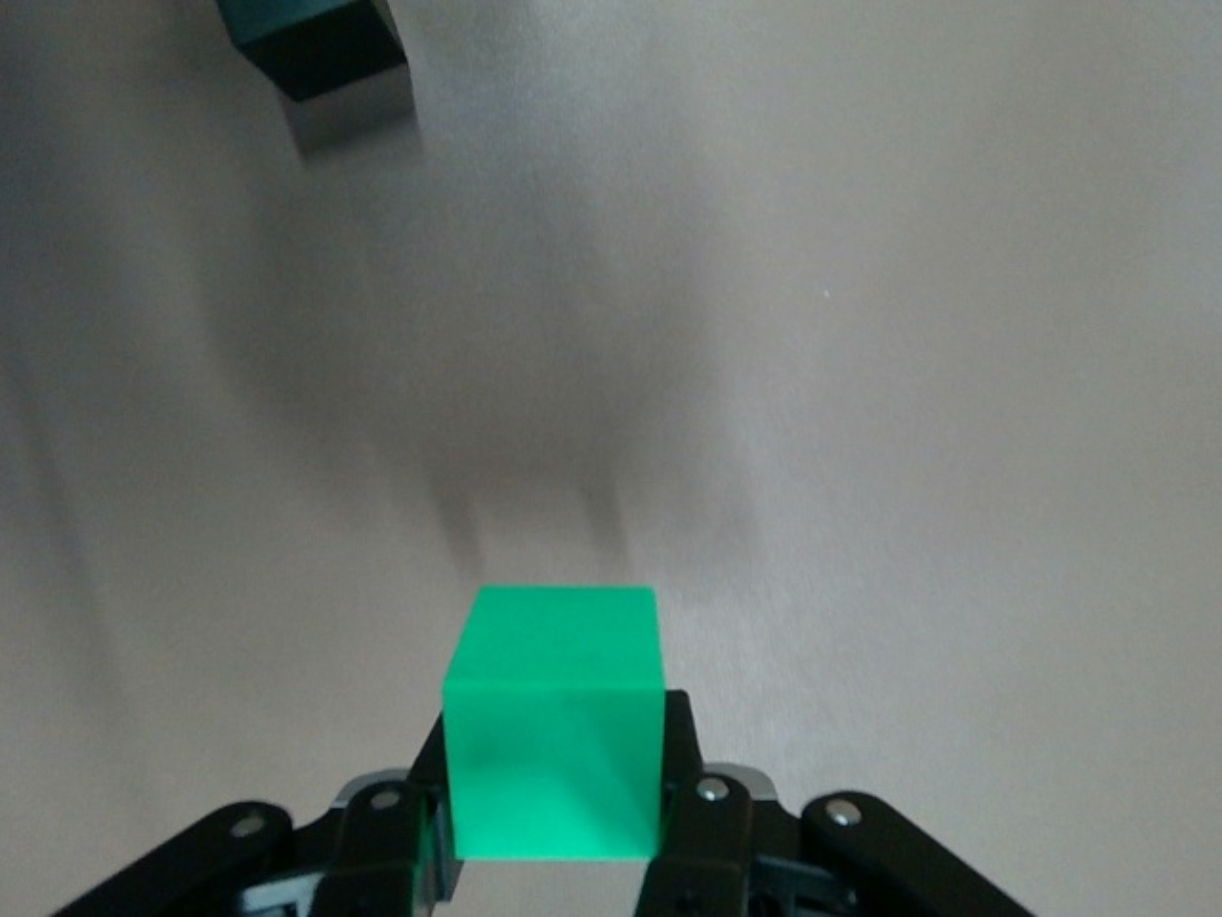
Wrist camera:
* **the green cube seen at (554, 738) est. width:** 3.4 centimetres
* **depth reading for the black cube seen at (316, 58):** 18.9 centimetres
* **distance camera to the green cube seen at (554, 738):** 11.3 centimetres
